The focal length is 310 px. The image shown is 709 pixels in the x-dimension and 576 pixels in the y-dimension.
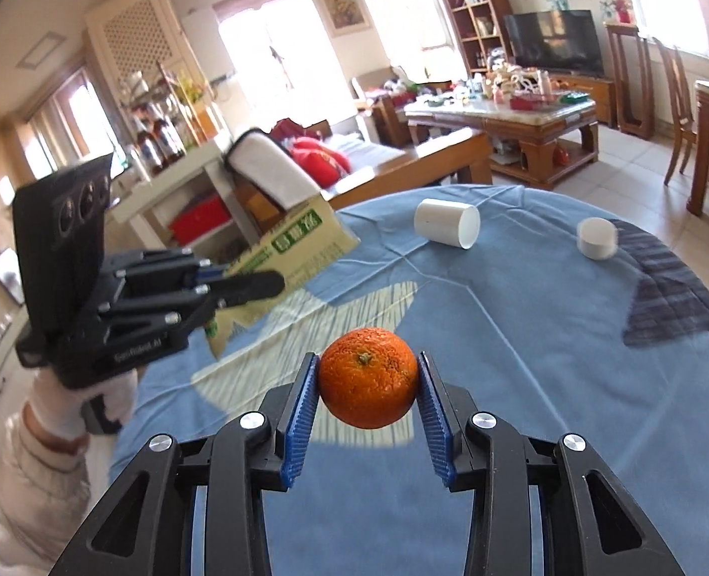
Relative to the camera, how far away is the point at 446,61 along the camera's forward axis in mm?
3331

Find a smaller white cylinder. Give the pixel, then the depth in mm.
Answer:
(596, 238), 207 mm

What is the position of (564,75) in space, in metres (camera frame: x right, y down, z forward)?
(2.176, -2.239, 2.098)

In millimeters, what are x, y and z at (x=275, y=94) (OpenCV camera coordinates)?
(-905, -2180, 2921)

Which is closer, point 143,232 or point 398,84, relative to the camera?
point 143,232

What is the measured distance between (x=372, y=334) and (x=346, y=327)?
14.3 cm

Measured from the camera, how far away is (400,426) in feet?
0.604

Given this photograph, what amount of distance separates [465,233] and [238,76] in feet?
11.675

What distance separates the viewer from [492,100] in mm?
1773

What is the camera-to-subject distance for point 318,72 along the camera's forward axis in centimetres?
293.1

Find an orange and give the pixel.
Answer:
[368,384]

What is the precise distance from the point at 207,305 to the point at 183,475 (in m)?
0.106

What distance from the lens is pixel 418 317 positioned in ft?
0.814

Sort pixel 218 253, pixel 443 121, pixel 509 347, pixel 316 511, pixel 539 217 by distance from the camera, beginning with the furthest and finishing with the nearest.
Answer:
pixel 443 121
pixel 218 253
pixel 539 217
pixel 509 347
pixel 316 511

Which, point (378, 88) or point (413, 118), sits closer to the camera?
point (413, 118)

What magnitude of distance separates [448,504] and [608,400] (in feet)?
0.384

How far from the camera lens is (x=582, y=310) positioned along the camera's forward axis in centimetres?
18.7

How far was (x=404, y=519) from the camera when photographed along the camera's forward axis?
13.8 cm

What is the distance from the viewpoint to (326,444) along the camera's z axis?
0.193 m

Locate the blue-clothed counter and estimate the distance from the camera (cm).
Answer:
(562, 380), 16.0 cm
